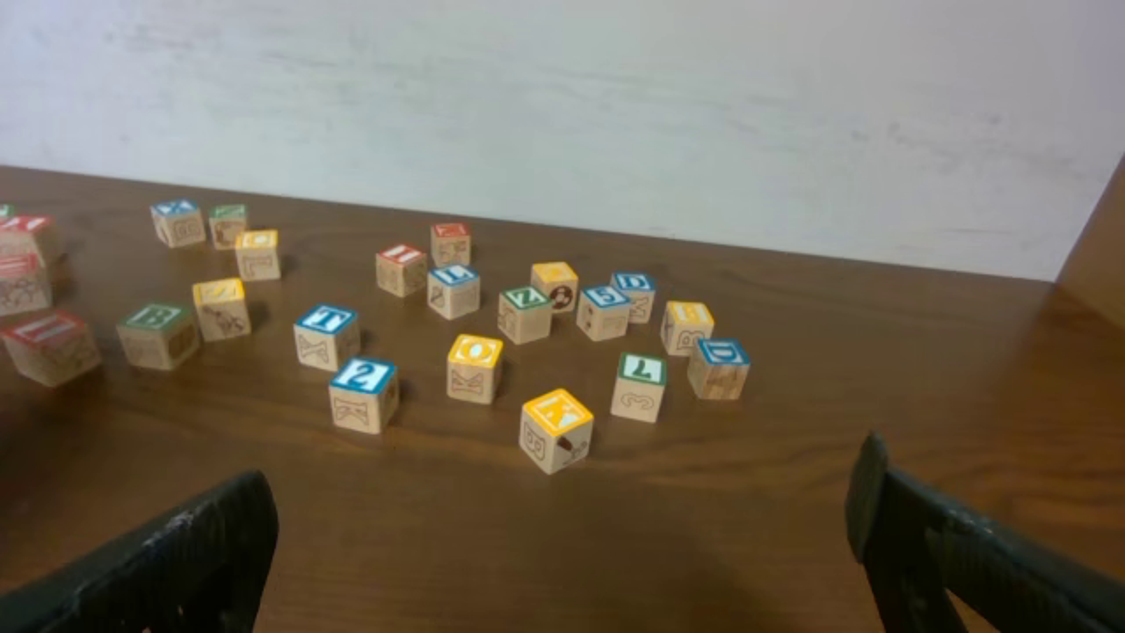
How much is the width of the block located at (x=364, y=384), in cm? 3.6 cm
Depth comparison between the big red-framed cube located at (x=399, y=262) and the wooden cube located at (x=556, y=421): which is farther? the big red-framed cube
Quick one: is the wooden cube located at (x=556, y=421) under 3 cm wide? Reply YES or NO. NO
Check whether the big red-framed cube located at (x=399, y=262) measures more than 8 cm from side to side. Reply YES or NO. NO
what is distance between the wooden cube located at (x=556, y=421) and the big red-framed cube located at (x=399, y=262)
I need it in cm. 20.9 cm
